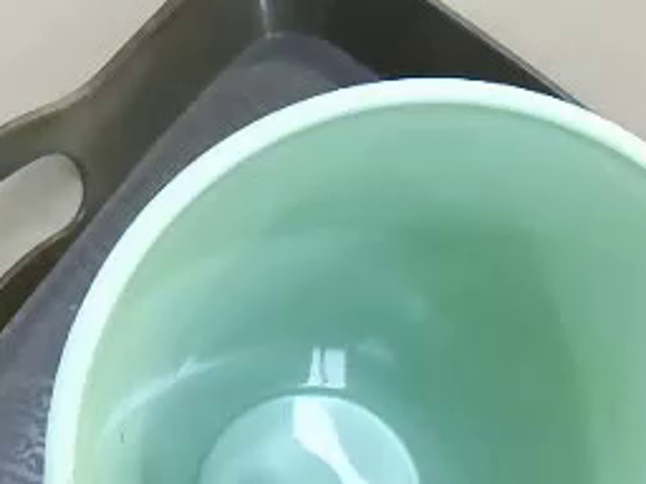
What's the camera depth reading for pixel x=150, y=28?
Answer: Approx. 25.5 cm.
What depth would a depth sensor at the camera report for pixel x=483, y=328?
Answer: Approx. 14.0 cm.
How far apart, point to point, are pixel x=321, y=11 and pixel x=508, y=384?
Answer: Approx. 16.7 cm.
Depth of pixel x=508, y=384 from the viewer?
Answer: Approx. 14.4 cm.
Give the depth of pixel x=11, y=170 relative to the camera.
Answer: Approx. 23.8 cm.
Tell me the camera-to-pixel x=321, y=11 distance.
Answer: Approx. 27.9 cm.
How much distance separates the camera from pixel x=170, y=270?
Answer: Approx. 9.8 cm.
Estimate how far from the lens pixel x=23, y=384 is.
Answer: Approx. 24.2 cm.
